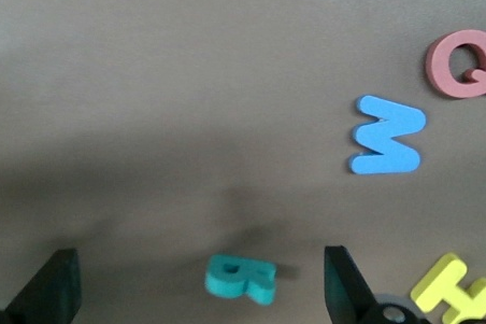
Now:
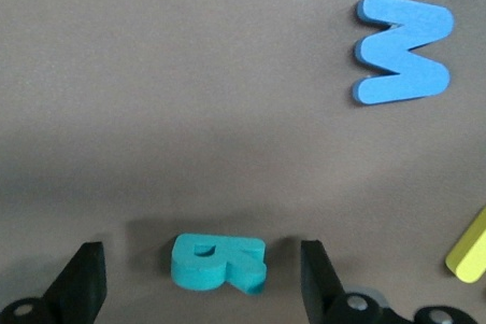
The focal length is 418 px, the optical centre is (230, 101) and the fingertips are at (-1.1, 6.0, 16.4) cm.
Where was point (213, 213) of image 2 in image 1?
[238, 241]
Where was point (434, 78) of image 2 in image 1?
[409, 159]
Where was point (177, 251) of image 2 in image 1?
[211, 266]
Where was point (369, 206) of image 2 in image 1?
[355, 247]
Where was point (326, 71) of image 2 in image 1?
[330, 146]
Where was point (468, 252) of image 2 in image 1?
[426, 289]
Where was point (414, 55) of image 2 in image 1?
[395, 142]
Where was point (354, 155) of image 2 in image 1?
[346, 209]
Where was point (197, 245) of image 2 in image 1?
[225, 264]
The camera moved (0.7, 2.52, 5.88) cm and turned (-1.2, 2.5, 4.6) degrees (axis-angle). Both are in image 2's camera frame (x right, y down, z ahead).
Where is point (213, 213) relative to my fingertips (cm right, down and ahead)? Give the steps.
In image 1: (238, 241)
Lens distortion: small
With the camera's turn undone = (238, 241) rotated by (1.2, -2.5, -4.6) degrees = (231, 231)
Disparity in x = 231 - 213 = 18 px
Pixels from centre = 231 - 230 = 1 px
Depth = (focal length · move right - pixels from centre · move ahead) / disparity = (418 · 0.7 - 1 · 5.88) / 18 = (292.6 - 5.88) / 18 = 286.72 / 18 = 15.9 cm
Right of the camera = (x - centre x) · depth / focal length = (213 - 230) · 15.9 / 418 = -0.6 cm
Down from the camera = (y - centre y) · depth / focal length = (213 - 101) · 15.9 / 418 = 4.3 cm
From the fingertips = (right, down, depth) - fingertips = (-0.6, 4.3, 15.9) - (-1.1, 6.0, 16.4) = (0.5, -1.7, -0.5) cm
Would closing now pinch that exact spot? maybe
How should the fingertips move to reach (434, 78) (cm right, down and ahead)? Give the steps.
In image 1: (409, 159)
Lens distortion: small
With the camera's turn undone = (409, 159) rotated by (1.2, -2.5, -4.6) degrees = (391, 136)
Disparity in y = 136 - 78 = 58 px
Pixels from centre = 136 - 101 = 35 px
Depth = (focal length · move down - pixels from centre · move ahead) / disparity = (418 · 2.52 - 35 · 5.88) / 58 = (1053.36 - 205.8) / 58 = 847.56 / 58 = 14.6 cm
Right of the camera = (x - centre x) · depth / focal length = (434 - 230) · 14.6 / 418 = 7.1 cm
Down from the camera = (y - centre y) · depth / focal length = (78 - 101) · 14.6 / 418 = -0.8 cm
From the fingertips = (right, down, depth) - fingertips = (7.1, -0.8, 14.6) - (-1.1, 6.0, 16.4) = (8.2, -6.8, -1.8) cm
Would closing now pinch that exact spot? no
